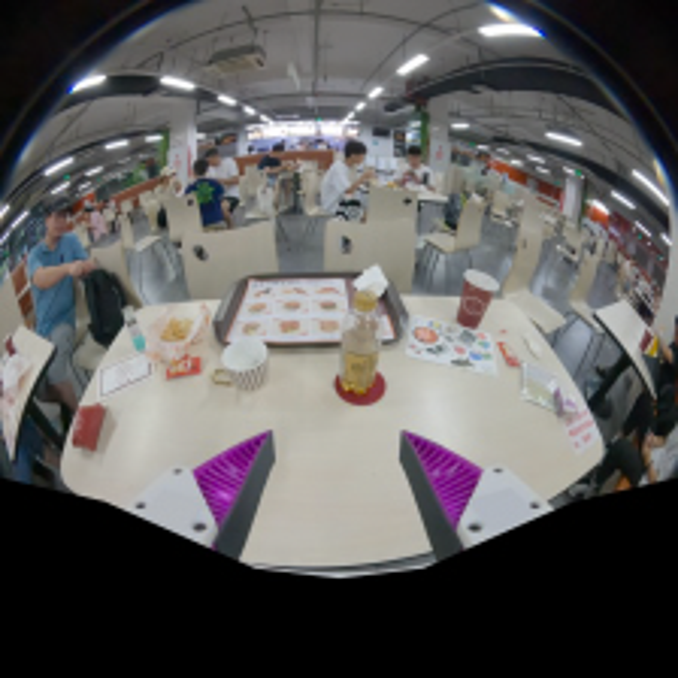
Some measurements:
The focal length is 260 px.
Prompt: From this vantage point, how far off is the bottle located at 361,358? [m]
Response: Approximately 0.393 m.

Prompt: From this vantage point, how far off is pixel 264,546? [m]
Response: Approximately 0.244 m.

Prompt: From this vantage point, how far off is the white cup located at 243,358? [m]
Response: Approximately 0.441 m.

Prompt: From this vantage point, how far off is the tray located at 304,307? [m]
Response: Approximately 0.622 m.

Prompt: From this vantage point, how far off is the round tabletop located at 319,485? [m]
Response: Approximately 0.321 m.

Prompt: From this vantage point, how far off is pixel 128,286? [m]
Response: Approximately 0.951 m.

Prompt: Pixel 325,186 vs pixel 385,301: is the first one farther from the camera?
Response: Yes.

